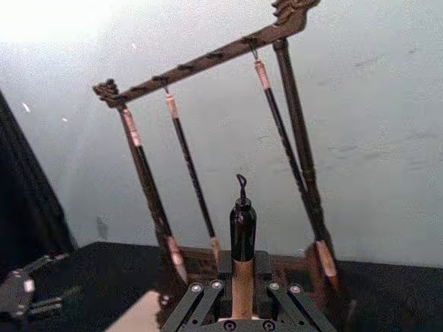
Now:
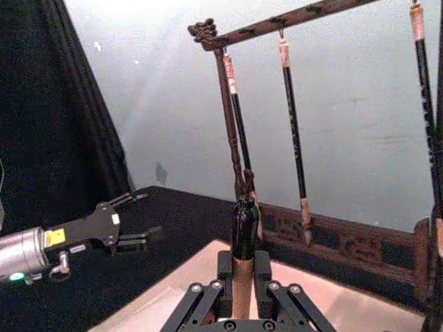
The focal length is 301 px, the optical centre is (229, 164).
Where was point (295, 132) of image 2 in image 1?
[194, 176]
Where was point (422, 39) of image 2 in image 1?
[269, 88]
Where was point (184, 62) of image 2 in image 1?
[108, 117]
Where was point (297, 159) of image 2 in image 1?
[200, 201]
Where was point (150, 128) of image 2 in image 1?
[85, 183]
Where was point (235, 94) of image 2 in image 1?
[140, 146]
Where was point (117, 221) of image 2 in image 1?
[29, 288]
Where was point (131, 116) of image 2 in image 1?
[65, 173]
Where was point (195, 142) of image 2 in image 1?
[129, 192]
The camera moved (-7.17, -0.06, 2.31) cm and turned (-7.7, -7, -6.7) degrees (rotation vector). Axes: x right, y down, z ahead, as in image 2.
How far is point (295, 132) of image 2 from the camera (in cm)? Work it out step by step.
In image 1: (194, 176)
Lens distortion: small
With the camera's turn undone = (194, 176) rotated by (7.7, 7, 6.7) degrees = (232, 134)
Shift in x = 232 - 295 = -63 px
Pixels from centre = 232 - 229 = 3 px
Depth = (focal length * move right - pixels from centre * move ahead) / shift = (301 * (-7.17) - 3 * 2.31) / (-63) = (-2158.17 - 6.93) / (-63) = -2165.1 / (-63) = 34.4 cm
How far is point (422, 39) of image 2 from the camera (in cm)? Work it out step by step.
In image 1: (269, 88)
Lens distortion: small
With the camera's turn undone = (269, 88) rotated by (7.7, 7, 6.7) degrees = (322, 48)
Shift in x = 322 - 422 = -100 px
Pixels from centre = 322 - 229 = 93 px
Depth = (focal length * move right - pixels from centre * move ahead) / shift = (301 * (-7.17) - 93 * 2.31) / (-100) = (-2158.17 - 214.83) / (-100) = -2373 / (-100) = 23.7 cm
